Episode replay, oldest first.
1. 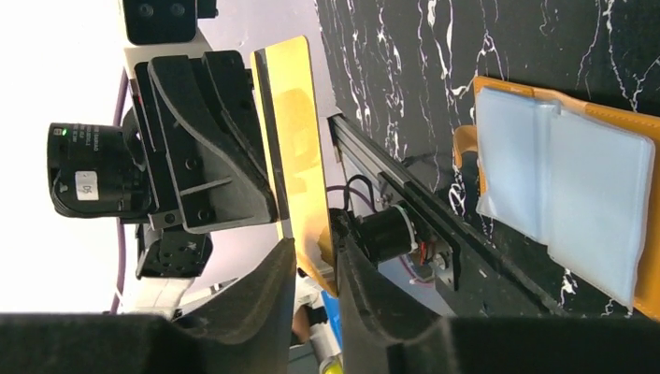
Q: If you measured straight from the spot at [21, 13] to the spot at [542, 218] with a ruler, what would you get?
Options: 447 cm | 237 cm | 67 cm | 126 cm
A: 67 cm
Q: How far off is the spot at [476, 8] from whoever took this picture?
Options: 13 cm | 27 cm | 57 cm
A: 27 cm
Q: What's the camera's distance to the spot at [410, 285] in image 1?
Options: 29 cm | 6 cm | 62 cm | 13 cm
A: 62 cm
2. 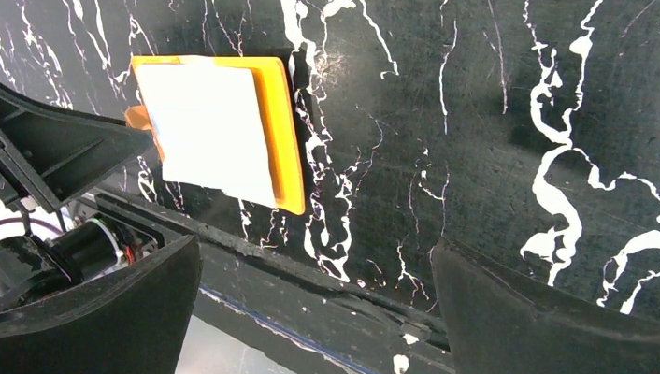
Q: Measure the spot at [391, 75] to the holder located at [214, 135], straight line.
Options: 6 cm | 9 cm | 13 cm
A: 13 cm
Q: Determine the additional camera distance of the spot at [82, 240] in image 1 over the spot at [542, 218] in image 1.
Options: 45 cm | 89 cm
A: 45 cm
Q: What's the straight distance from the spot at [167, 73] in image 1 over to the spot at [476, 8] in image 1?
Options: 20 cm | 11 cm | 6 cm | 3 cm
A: 20 cm
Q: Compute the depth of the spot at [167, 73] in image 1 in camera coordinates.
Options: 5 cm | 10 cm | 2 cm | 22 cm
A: 22 cm
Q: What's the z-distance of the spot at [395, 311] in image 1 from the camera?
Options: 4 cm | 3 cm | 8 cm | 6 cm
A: 8 cm
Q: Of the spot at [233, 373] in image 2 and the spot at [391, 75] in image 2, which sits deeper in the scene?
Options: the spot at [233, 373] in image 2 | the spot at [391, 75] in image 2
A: the spot at [233, 373] in image 2
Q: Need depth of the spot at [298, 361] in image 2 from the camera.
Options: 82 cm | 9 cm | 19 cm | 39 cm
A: 39 cm
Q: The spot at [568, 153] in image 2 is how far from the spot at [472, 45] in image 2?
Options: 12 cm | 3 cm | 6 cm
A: 6 cm
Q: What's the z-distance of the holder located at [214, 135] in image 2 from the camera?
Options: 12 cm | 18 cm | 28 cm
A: 28 cm
